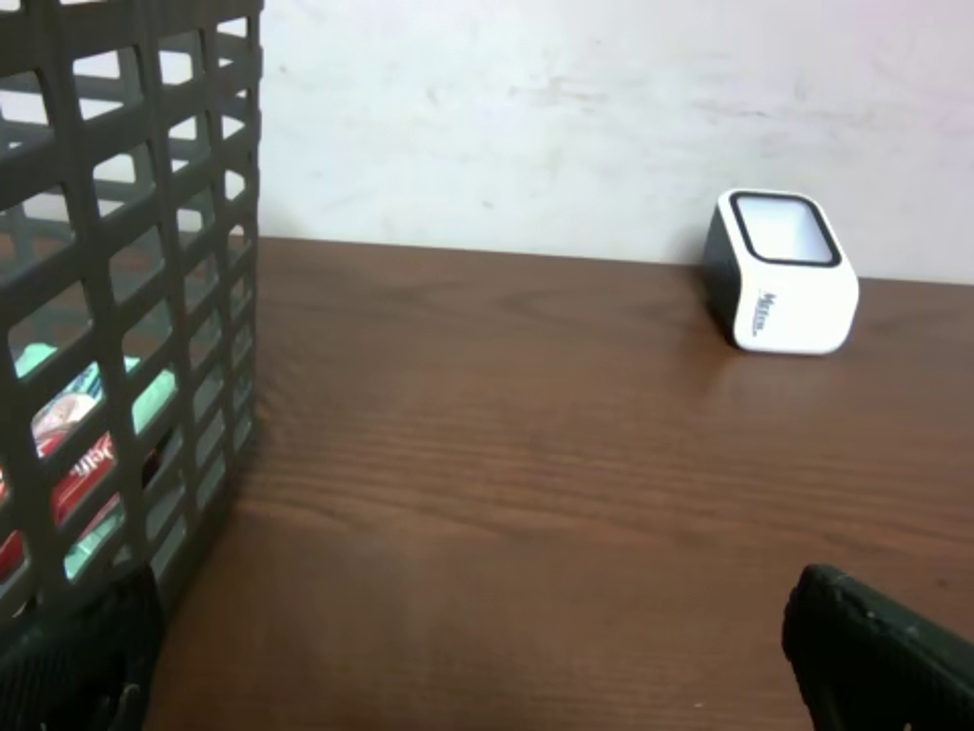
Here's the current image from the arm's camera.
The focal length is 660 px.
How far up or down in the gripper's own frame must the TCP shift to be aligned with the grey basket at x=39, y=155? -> The gripper should go 2.1 in up.
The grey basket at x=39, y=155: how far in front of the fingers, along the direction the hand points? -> 2.6 in along the approach axis.
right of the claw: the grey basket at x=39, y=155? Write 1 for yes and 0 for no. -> 0
